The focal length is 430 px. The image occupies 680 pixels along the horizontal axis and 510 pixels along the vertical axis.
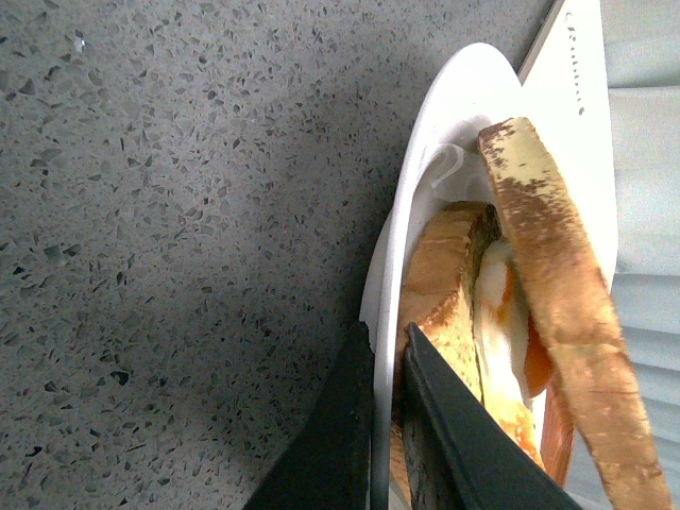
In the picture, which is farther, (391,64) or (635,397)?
(391,64)

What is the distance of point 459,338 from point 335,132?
75mm

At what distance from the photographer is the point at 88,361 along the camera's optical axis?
86 millimetres

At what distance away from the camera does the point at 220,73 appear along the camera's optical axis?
10.6cm

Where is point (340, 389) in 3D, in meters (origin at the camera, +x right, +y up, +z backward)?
(0.000, -0.023, -0.076)

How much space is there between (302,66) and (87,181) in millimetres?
72

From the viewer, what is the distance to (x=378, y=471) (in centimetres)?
7.6

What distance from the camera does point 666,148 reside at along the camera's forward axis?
0.43 meters

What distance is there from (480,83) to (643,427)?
0.12 meters

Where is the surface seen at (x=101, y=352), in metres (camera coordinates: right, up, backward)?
(-0.050, -0.019, -0.088)

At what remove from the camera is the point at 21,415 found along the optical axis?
0.08m

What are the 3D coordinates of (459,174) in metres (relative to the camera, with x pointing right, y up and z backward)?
(0.044, 0.031, -0.154)

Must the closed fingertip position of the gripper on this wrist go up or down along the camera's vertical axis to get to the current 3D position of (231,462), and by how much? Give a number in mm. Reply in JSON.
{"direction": "down", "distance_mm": 34}

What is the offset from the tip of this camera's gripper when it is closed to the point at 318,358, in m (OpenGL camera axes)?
(-0.016, -0.010, -0.034)

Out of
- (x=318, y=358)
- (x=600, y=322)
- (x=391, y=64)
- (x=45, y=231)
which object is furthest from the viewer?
(x=391, y=64)

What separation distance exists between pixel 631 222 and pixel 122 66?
58.9 centimetres

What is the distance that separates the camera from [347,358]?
0.279 ft

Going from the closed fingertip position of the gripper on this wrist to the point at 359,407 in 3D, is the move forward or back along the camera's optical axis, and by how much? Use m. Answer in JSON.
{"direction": "back", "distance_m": 0.029}

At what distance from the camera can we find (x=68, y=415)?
8.4 cm

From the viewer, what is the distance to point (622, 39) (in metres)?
0.39

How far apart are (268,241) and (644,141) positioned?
0.48 metres

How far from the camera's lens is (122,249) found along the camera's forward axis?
0.295ft

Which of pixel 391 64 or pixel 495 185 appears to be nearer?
pixel 495 185

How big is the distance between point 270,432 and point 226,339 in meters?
0.03

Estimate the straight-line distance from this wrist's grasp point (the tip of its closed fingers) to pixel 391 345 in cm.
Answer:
1.9

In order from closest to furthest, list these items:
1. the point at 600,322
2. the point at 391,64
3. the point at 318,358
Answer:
the point at 600,322 → the point at 318,358 → the point at 391,64

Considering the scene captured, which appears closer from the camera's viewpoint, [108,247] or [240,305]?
[108,247]
